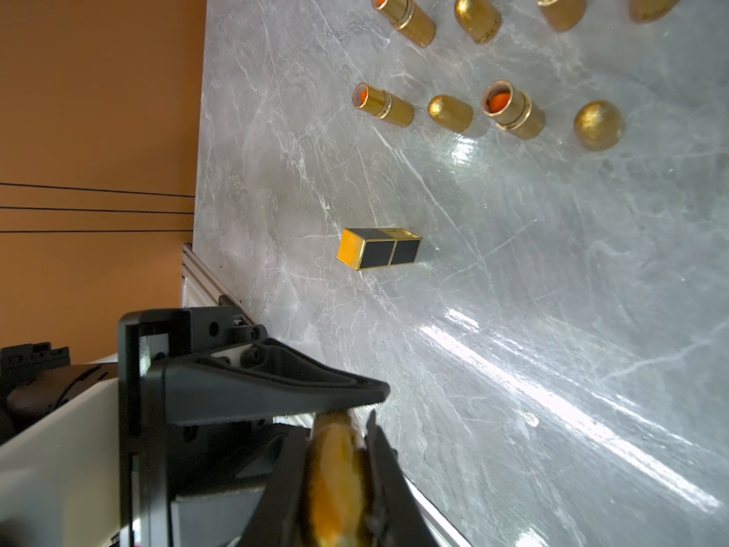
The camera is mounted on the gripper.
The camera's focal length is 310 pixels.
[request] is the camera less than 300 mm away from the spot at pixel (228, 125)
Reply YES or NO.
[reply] NO
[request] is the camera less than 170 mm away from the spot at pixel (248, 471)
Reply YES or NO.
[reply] YES
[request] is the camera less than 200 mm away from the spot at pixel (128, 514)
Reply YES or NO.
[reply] YES
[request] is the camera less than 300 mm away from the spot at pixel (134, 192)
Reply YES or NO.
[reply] NO
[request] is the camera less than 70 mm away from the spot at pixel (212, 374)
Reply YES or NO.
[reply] NO
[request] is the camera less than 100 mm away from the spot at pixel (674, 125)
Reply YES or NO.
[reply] NO
